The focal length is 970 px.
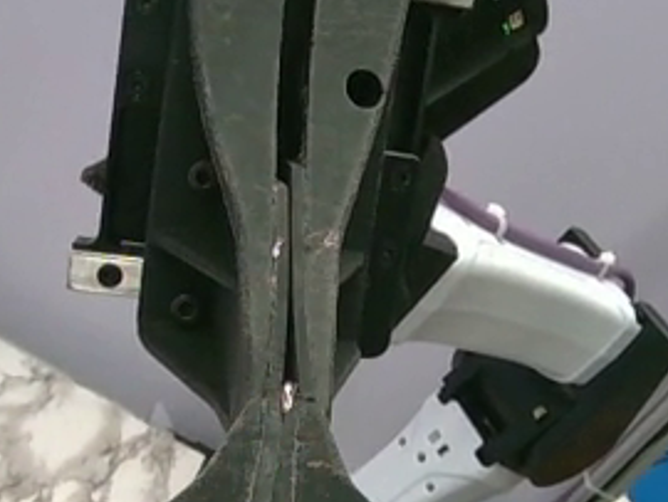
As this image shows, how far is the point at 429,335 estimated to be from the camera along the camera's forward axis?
16.75 inches

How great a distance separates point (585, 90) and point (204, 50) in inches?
22.51

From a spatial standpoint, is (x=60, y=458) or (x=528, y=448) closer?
(x=528, y=448)

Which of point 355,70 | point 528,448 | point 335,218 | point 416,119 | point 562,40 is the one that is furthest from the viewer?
point 562,40

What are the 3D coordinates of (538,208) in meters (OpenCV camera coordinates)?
(0.160, -0.032, 0.766)

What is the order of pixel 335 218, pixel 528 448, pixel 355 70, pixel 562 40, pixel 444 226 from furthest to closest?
pixel 562 40 > pixel 528 448 > pixel 444 226 > pixel 355 70 > pixel 335 218

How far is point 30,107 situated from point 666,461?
30.44 inches

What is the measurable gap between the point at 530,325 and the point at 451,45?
0.672ft

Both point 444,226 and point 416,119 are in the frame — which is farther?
point 444,226

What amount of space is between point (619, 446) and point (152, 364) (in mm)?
437

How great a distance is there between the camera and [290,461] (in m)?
0.11

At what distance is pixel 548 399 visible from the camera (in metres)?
0.54

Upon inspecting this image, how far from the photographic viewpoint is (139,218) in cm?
23.3

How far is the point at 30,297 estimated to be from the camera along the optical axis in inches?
36.20

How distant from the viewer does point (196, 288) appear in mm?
216

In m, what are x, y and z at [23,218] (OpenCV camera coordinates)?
(-0.283, -0.029, 0.883)

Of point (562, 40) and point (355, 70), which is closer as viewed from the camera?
point (355, 70)

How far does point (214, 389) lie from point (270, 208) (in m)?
0.04

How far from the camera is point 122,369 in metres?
0.93

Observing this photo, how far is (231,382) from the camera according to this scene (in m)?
0.18

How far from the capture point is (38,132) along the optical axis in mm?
842

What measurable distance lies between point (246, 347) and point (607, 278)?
38.8 cm

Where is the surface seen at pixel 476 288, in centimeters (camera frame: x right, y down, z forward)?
(6.1, 1.6, 42.0)
